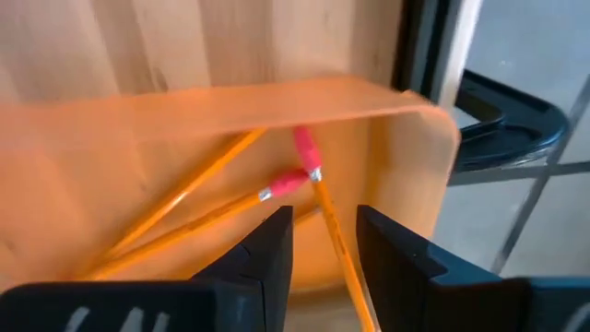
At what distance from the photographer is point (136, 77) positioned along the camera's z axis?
0.475 ft

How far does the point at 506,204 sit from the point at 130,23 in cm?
203.4

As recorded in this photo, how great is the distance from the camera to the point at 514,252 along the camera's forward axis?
197.6 cm

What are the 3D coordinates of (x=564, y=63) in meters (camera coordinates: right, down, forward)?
(1.146, -0.451, 1.291)

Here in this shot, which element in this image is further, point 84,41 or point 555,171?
point 555,171

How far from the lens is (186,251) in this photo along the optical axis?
0.670 feet

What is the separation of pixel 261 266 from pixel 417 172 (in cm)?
10.6

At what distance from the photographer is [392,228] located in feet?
0.282

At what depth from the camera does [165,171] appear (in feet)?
0.567

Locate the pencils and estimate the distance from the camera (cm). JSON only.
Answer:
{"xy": [221, 212], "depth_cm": 18.8}

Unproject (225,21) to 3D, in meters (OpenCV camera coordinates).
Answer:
(-0.036, -0.068, 0.140)

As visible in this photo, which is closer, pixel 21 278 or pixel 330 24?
pixel 330 24

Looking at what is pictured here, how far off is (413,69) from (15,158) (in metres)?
0.212

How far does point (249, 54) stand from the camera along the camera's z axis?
0.489 ft

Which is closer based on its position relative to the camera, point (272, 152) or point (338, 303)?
point (272, 152)

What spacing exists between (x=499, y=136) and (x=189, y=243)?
198mm

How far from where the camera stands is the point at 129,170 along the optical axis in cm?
16.8

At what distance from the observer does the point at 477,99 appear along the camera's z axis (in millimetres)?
185
